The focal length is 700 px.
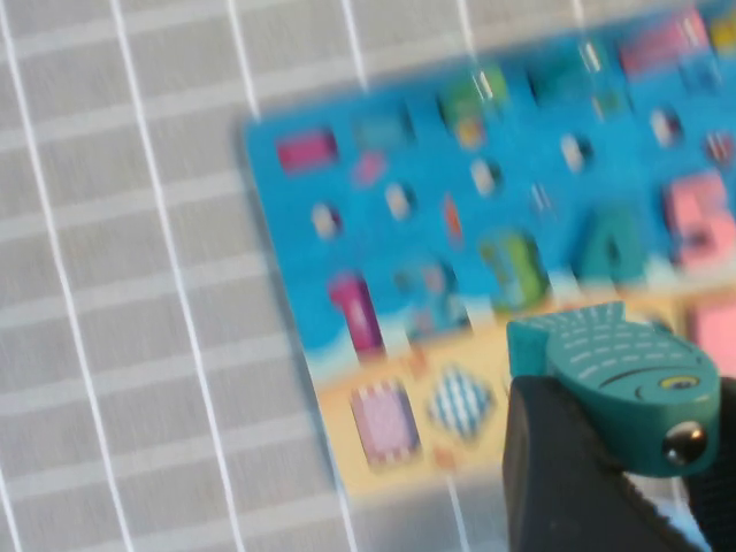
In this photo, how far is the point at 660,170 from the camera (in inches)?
11.65

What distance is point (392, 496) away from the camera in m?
0.306

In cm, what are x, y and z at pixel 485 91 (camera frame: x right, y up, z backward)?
(4.9, 8.1, -29.7)

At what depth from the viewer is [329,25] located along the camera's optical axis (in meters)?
0.303

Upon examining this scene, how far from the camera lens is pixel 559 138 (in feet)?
0.973

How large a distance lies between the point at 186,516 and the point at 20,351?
0.103 m

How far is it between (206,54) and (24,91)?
0.081 meters

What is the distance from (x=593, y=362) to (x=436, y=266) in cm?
18.8

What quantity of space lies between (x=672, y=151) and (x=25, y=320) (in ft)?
0.939

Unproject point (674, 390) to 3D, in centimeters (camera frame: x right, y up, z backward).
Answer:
(4.3, -1.5, -10.0)

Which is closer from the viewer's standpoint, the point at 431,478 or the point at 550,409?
the point at 550,409

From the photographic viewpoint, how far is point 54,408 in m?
0.309

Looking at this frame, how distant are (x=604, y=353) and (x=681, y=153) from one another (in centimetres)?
21.3

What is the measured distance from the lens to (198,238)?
30.6 centimetres

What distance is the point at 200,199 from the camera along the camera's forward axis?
1.001 feet

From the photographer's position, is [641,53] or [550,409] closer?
[550,409]

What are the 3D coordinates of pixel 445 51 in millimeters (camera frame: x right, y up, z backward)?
(33, 100, -301)

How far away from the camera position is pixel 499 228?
0.978 feet

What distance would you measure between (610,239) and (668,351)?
0.617 ft

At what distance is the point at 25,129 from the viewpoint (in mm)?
307

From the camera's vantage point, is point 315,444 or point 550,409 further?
point 315,444
